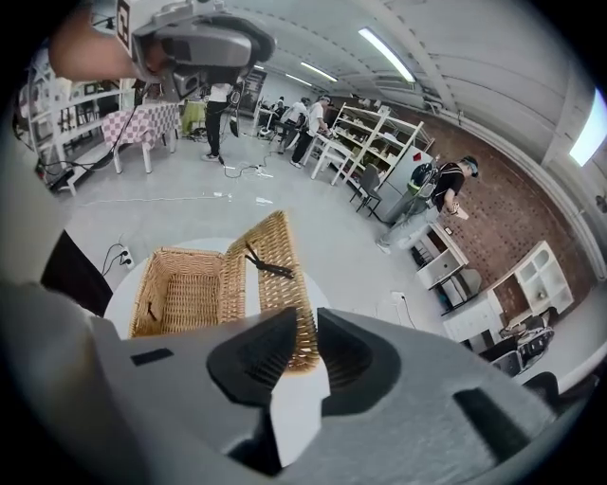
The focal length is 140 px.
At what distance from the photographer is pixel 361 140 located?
312.4 centimetres

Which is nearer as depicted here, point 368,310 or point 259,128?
point 368,310

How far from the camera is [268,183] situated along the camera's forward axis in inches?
78.84

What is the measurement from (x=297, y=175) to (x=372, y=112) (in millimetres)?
2652

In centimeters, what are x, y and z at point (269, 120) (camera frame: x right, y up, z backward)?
(-136.0, 455.5, -450.7)

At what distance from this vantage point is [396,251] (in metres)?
2.201

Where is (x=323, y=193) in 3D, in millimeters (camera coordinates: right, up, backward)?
(343, 815, -2518)

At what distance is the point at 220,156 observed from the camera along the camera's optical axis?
1.892m

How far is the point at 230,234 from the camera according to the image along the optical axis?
1.176 meters

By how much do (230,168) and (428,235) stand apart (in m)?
3.609

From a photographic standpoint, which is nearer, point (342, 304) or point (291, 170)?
point (342, 304)

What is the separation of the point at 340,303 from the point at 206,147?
3270mm

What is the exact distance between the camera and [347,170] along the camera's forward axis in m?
3.671

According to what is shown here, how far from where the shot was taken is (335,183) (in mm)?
3180

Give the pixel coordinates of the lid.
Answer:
(285, 293)

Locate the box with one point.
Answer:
[176, 255]

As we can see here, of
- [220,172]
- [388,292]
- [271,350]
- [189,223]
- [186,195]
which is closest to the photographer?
[271,350]

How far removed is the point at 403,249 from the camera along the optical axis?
2363 mm

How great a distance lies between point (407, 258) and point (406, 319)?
130.2 centimetres
